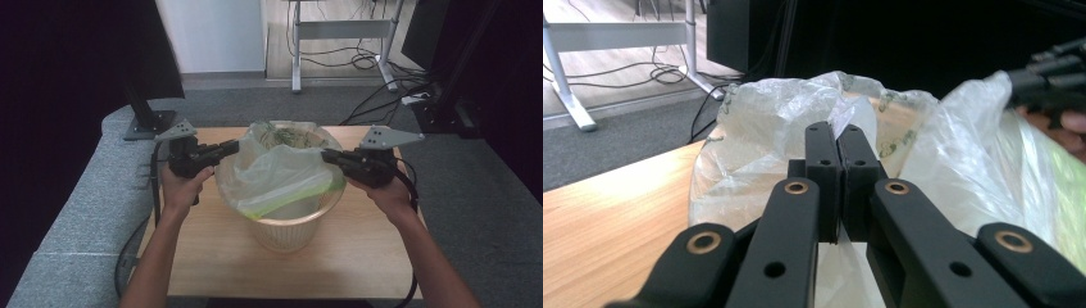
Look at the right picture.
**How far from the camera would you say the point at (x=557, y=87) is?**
5.2 ft

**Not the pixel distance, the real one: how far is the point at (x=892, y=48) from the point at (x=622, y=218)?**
4.3 ft

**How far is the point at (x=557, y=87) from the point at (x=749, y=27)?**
3.8 ft

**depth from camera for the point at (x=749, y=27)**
5.7 ft

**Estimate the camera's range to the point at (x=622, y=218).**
1.3 ft

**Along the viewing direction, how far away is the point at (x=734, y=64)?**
6.6 ft

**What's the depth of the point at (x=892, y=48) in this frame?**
4.4 ft

